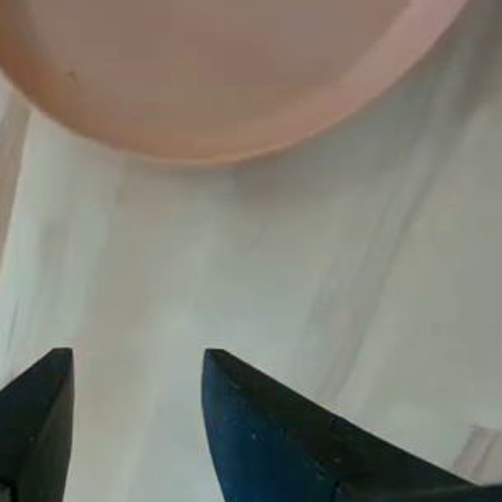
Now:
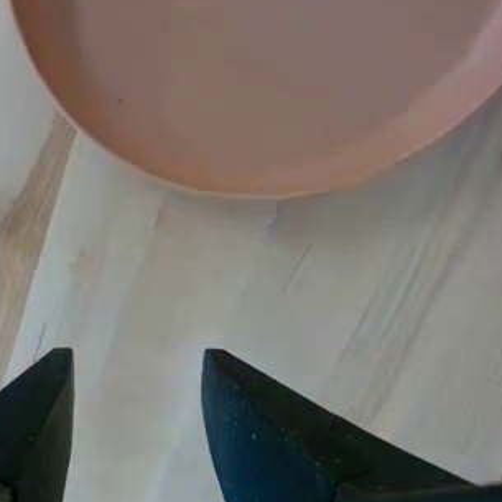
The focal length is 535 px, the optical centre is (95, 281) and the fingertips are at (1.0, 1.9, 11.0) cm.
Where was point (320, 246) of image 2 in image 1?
[279, 207]
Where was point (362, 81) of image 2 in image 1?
[308, 38]
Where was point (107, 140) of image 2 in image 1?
[62, 115]
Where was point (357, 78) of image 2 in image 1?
[303, 35]
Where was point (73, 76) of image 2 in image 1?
[23, 55]
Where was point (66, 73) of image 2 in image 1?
[16, 53]
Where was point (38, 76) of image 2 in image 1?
out of view
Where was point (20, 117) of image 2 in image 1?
out of view
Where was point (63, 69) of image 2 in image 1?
[12, 47]
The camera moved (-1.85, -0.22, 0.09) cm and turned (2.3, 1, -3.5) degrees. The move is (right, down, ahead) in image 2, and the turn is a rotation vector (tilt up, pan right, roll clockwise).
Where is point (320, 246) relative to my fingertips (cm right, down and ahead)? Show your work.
In image 1: (279, 207)
Lens distortion: small
Without the rotation = (279, 207) rotated by (-2.3, -1, 3.5) degrees = (271, 240)
Disparity in x = 271 - 320 = -49 px
Pixels from centre = 271 - 95 = 176 px
Depth = (focal length · move right - pixels from centre · move ahead) / disparity = (535 · (-1.85) - 176 · 0.09) / (-49) = (-989.75 - 15.84) / (-49) = -1005.59 / (-49) = 20.5 cm
Right of the camera = (x - centre x) · depth / focal length = (320 - 95) · 20.5 / 535 = 8.6 cm
Down from the camera = (y - centre y) · depth / focal length = (246 - 281) · 20.5 / 535 = -1.3 cm
Offset = (right, down, depth) - fingertips = (8.6, -1.3, 20.5) - (1.0, 1.9, 11.0) = (7.6, -3.2, 9.5) cm
Between the fingers? no
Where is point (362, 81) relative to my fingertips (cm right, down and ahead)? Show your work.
In image 1: (308, 38)
Lens distortion: small
Without the rotation = (308, 38) rotated by (-2.3, -1, 3.5) degrees = (307, 78)
Disparity in x = 307 - 362 = -55 px
Pixels from centre = 307 - 95 = 212 px
Depth = (focal length · move right - pixels from centre · move ahead) / disparity = (535 · (-1.85) - 212 · 0.09) / (-55) = (-989.75 - 19.08) / (-55) = -1008.83 / (-55) = 18.3 cm
Right of the camera ≈ 9.2 cm
Down from the camera ≈ -7.0 cm
Offset = (right, down, depth) - fingertips = (9.2, -7.0, 18.3) - (1.0, 1.9, 11.0) = (8.2, -8.9, 7.3) cm
Between the fingers? no
